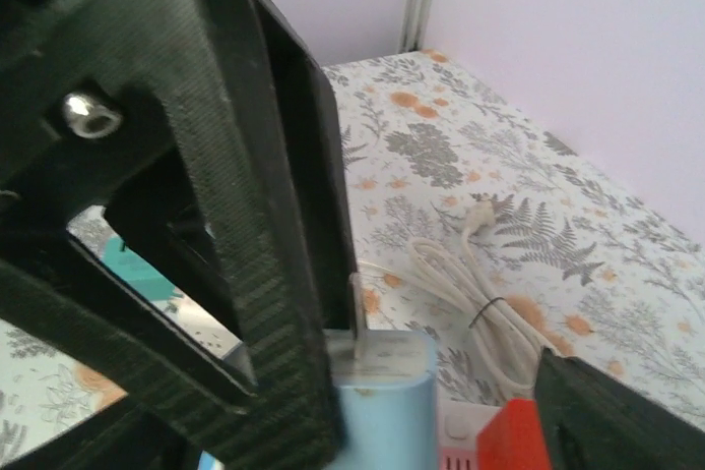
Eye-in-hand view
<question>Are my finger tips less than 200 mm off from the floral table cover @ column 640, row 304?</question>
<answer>no</answer>
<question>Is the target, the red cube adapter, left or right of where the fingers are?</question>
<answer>right</answer>
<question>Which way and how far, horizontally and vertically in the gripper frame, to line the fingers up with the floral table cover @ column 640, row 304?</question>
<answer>right by 253 mm, down by 175 mm</answer>
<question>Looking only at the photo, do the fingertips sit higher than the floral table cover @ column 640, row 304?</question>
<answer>no</answer>
